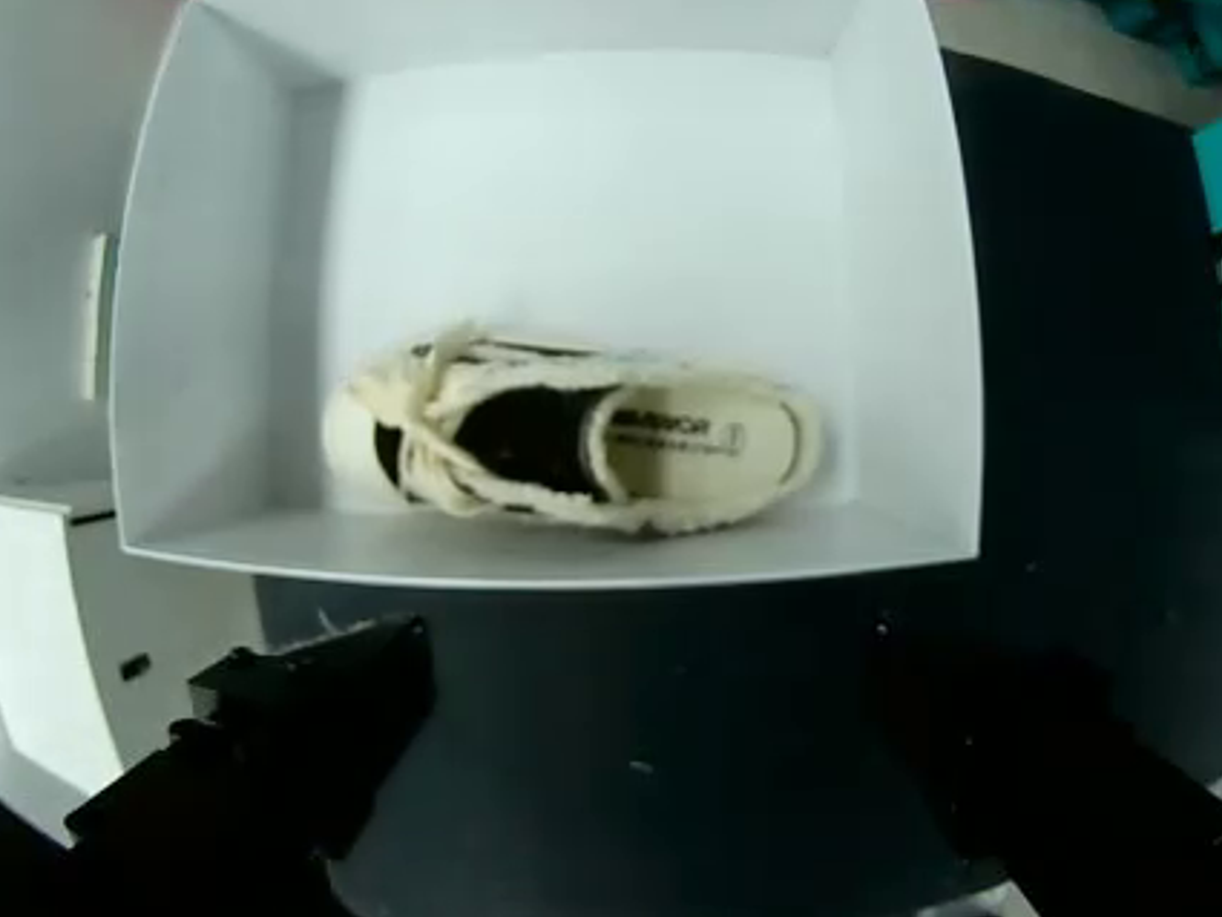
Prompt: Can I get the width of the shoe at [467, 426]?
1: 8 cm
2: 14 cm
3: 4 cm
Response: 1: 8 cm

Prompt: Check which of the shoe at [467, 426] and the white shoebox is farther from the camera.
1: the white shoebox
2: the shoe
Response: 1: the white shoebox

